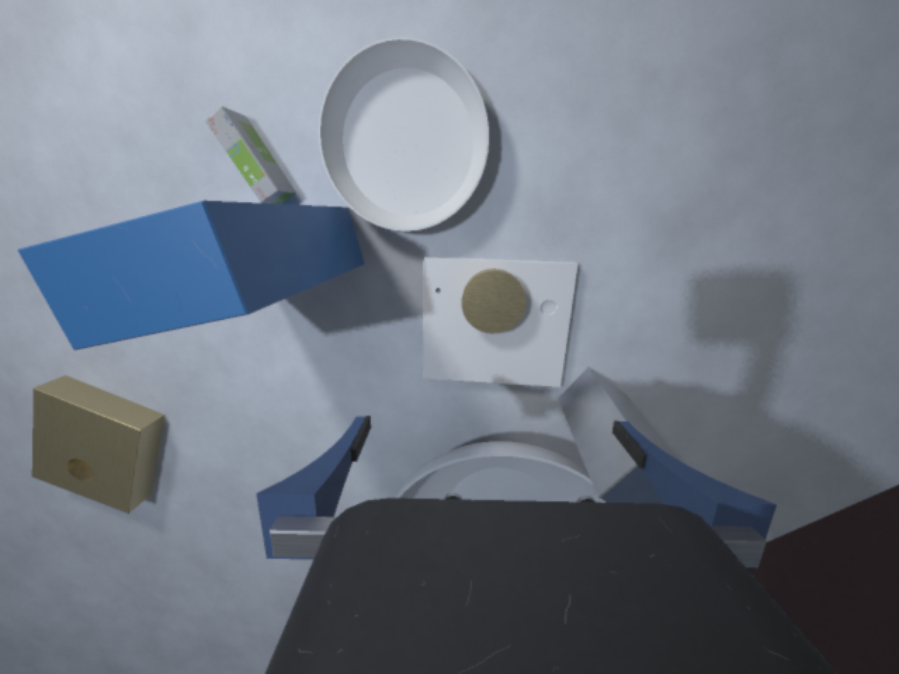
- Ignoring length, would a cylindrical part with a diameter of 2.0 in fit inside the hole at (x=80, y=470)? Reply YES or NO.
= NO
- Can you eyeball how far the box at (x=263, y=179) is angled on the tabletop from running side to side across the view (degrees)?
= 59
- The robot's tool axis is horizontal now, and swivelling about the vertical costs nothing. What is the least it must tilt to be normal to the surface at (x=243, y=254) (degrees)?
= 0
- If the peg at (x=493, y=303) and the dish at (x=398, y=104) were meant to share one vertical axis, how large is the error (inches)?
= 5.0
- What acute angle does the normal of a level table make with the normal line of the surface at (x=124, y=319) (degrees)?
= 0
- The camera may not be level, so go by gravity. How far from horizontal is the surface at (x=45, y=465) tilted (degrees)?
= 0
